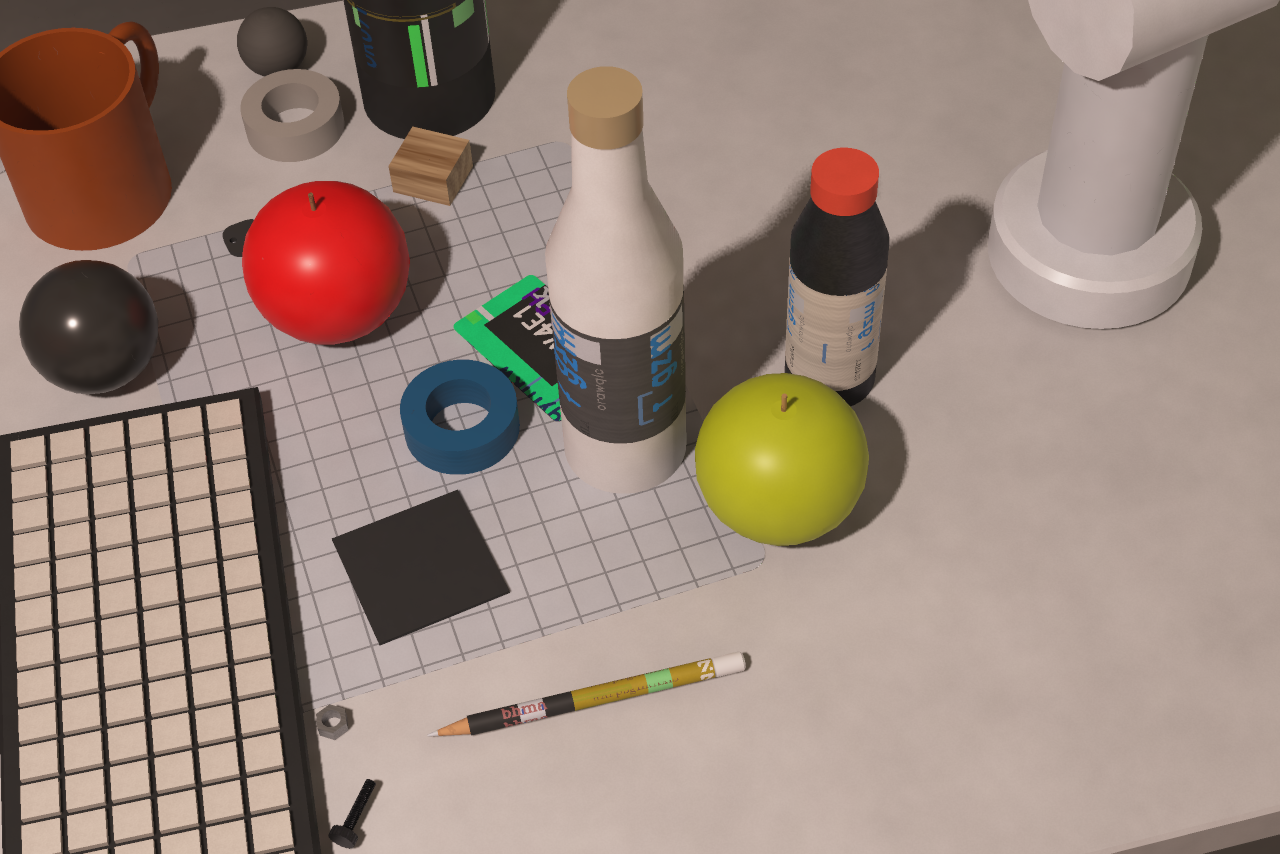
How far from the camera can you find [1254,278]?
3.285 feet

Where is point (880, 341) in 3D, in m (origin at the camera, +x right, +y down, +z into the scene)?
(0.123, -0.044, 0.983)

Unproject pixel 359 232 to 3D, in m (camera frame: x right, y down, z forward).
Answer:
(-0.137, -0.095, 0.942)

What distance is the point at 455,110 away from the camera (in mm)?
1070

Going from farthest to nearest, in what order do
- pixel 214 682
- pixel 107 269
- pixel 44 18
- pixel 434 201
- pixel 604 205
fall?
pixel 44 18 > pixel 434 201 > pixel 107 269 > pixel 214 682 > pixel 604 205

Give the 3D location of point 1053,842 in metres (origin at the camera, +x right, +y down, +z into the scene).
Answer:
(0.174, 0.175, 0.812)

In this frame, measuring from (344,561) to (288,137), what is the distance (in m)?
0.275

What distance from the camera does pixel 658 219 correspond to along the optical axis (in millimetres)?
813

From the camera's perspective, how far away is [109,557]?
2.934 ft

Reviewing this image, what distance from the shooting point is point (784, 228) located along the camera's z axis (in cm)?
103.3

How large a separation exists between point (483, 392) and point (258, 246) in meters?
0.131

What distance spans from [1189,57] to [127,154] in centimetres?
53.3

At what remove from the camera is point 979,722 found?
848 millimetres

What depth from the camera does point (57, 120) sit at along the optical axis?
106.0cm

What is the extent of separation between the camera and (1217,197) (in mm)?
1037

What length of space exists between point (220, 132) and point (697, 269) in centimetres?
29.0

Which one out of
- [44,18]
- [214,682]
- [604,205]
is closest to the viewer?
[604,205]

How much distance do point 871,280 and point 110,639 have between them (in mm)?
382

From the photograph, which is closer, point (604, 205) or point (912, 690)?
point (604, 205)

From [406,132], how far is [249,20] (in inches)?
4.43

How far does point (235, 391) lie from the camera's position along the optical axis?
957 mm

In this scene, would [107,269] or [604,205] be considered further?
[107,269]
